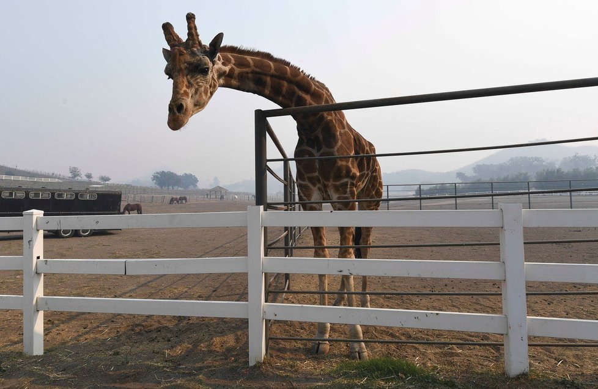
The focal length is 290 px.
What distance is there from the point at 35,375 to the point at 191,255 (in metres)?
6.21

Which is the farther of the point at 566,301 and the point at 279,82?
the point at 566,301

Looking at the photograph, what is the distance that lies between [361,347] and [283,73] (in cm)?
268

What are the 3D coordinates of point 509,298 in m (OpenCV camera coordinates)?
(1.42, 0.70, 1.99)

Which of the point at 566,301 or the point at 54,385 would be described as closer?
the point at 54,385

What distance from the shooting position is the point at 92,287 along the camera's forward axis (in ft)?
17.1

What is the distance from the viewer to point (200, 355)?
2.68 m

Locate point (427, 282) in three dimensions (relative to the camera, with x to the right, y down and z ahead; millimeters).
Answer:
(2299, 1573, 5242)

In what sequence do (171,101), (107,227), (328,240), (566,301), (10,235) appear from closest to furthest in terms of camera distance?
(171,101) < (107,227) < (566,301) < (328,240) < (10,235)

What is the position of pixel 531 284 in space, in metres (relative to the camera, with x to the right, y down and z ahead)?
(3.91, 1.52, 4.94)

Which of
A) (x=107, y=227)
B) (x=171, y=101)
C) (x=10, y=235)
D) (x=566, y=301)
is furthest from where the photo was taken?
(x=10, y=235)

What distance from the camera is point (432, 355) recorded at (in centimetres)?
264

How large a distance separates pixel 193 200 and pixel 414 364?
64490mm

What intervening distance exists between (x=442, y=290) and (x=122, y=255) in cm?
864

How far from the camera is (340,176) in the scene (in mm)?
2959

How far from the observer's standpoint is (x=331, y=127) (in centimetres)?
305

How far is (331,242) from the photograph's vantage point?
1035 cm

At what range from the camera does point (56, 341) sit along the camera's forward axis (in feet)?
10.1

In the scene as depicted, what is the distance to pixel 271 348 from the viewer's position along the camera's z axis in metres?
2.77

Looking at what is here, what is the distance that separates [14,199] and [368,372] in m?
16.9

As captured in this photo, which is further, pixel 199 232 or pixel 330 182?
pixel 199 232

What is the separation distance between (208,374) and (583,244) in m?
11.4

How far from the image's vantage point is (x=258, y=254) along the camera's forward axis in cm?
236
